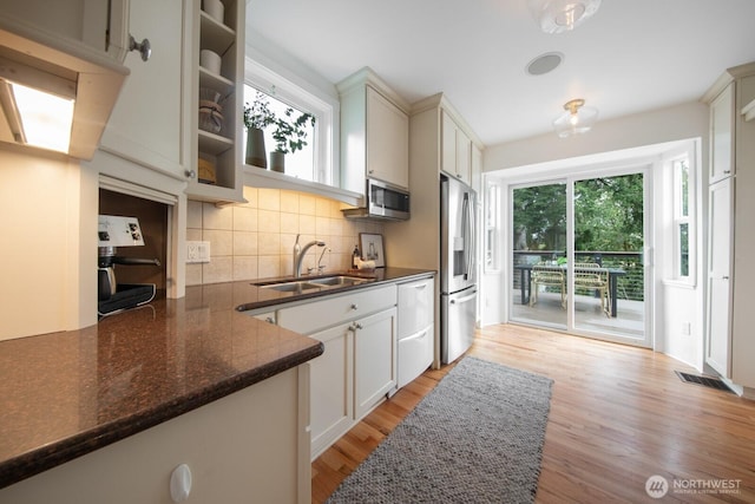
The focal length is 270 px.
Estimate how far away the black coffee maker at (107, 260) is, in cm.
89.9
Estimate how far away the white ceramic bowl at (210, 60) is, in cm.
130.9
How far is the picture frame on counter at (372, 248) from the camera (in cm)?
256.6
